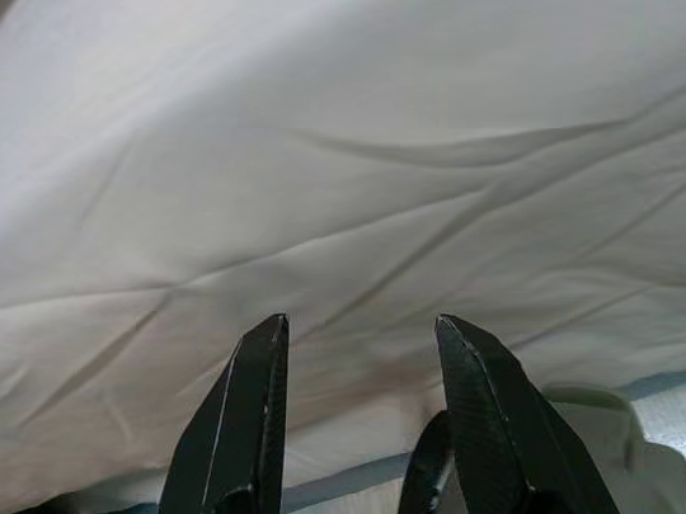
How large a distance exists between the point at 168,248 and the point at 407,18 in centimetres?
9.5

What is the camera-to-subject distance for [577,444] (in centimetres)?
7.6

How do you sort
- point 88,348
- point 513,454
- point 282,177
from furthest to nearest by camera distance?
point 88,348 → point 282,177 → point 513,454

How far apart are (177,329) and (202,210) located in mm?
65

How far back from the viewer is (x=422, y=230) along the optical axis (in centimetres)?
16.0

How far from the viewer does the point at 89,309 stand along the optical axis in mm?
178

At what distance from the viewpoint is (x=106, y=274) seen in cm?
16.6

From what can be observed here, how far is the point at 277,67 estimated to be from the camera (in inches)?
4.75

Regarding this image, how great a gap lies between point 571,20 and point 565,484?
0.305 ft

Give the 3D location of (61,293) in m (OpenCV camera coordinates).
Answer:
(-0.097, 0.013, 0.173)

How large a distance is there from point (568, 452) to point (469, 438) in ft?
0.057

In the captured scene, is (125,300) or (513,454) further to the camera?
(125,300)

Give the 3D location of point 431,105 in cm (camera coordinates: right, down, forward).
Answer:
(2.1, -3.5, 12.2)

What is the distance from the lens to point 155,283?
0.556ft

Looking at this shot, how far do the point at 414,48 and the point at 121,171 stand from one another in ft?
0.273

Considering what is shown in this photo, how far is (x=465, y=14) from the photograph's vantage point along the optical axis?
11.7 centimetres

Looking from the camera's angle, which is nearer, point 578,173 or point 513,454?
point 513,454

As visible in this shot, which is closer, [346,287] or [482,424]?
[482,424]

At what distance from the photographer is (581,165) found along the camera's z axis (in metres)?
0.140

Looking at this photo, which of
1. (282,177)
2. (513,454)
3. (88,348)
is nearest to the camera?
(513,454)

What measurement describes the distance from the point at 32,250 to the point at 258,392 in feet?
0.379

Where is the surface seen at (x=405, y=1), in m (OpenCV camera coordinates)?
(0.014, -0.056, 0.113)

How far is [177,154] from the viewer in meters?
0.135
